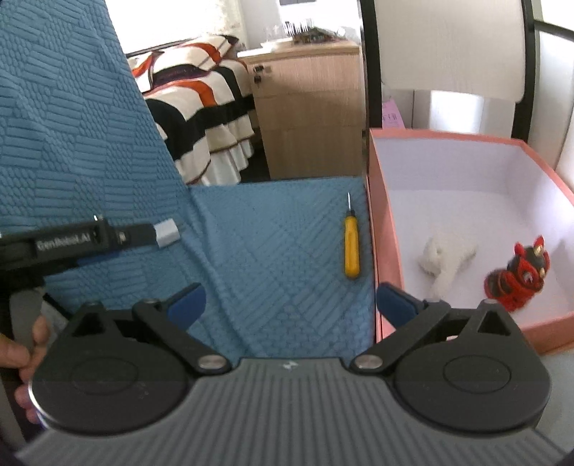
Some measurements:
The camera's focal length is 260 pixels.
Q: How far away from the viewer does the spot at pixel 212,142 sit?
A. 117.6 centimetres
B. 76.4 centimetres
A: B.
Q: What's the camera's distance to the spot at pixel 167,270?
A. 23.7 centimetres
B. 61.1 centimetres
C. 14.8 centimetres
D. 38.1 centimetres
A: D.
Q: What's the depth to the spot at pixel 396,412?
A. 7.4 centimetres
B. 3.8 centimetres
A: B.
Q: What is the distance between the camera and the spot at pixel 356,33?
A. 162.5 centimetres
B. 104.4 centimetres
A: B.
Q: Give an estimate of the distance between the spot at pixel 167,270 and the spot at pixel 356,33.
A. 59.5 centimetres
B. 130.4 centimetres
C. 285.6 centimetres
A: B.
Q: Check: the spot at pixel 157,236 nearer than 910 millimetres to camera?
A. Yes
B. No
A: A.
